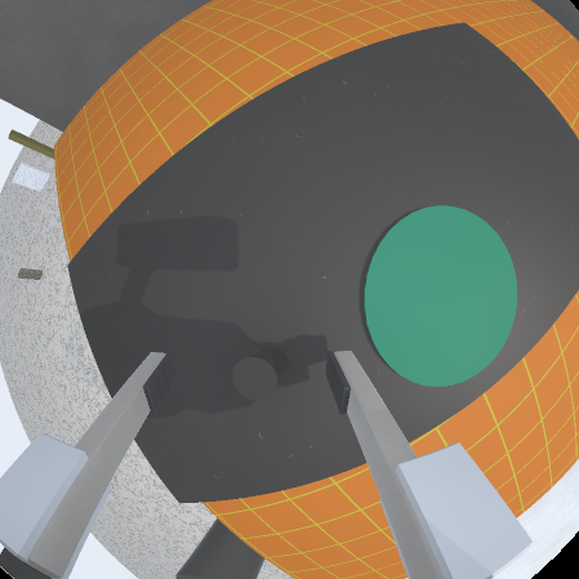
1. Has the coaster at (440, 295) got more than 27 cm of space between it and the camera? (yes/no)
No
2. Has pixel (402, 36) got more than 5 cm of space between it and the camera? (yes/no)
Yes
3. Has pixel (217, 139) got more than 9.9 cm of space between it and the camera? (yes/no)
Yes
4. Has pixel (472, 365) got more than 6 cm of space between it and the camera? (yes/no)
Yes
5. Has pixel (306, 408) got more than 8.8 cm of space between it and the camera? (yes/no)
Yes
